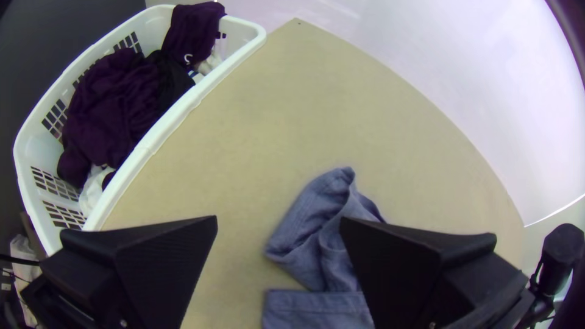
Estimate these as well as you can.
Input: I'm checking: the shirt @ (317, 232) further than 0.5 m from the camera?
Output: no
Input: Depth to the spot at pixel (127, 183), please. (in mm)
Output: Maybe 210 mm.
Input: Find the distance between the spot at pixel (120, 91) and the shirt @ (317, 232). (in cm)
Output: 45 cm or so.
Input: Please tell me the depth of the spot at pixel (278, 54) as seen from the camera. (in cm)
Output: 35 cm from the camera.
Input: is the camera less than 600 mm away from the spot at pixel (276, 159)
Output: yes
